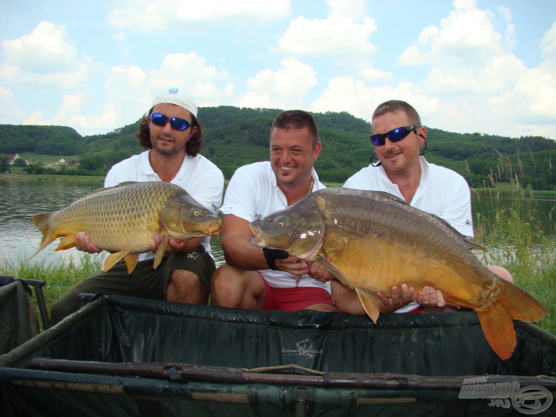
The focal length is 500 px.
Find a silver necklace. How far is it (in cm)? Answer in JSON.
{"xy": [307, 193], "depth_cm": 155.2}
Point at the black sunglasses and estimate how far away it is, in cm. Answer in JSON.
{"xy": [393, 134], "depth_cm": 148.3}
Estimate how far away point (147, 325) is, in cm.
129.1
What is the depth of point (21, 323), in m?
1.196
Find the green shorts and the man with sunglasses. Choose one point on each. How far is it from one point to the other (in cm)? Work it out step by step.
Green shorts: at (135, 280), depth ≈ 151.1 cm
Man with sunglasses: at (172, 167), depth ≈ 160.2 cm
Offset in the image plane ≈ 36.0 cm
Depth offset = 160.2 − 151.1 = 9.1 cm
Distance = √(offset in the image plane² + depth offset²) = √(36.0² + 9.1²) = 37.1 cm
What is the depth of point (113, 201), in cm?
130.7
